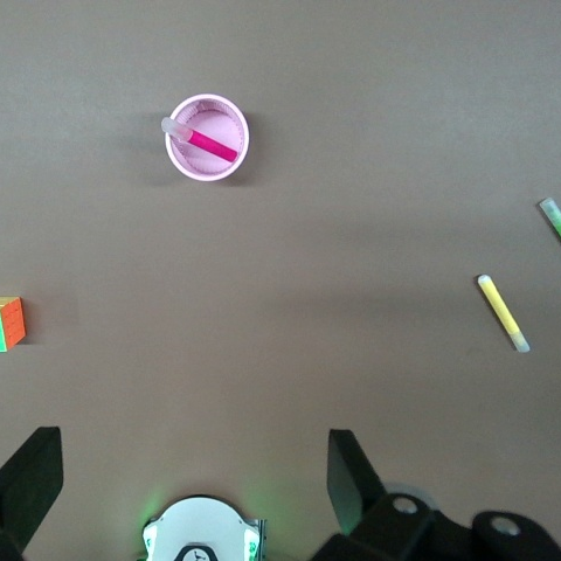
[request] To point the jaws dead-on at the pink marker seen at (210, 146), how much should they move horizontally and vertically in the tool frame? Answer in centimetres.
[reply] left: 0.4 centimetres; up: 19.1 centimetres
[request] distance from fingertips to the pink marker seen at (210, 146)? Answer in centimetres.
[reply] 42.6 centimetres
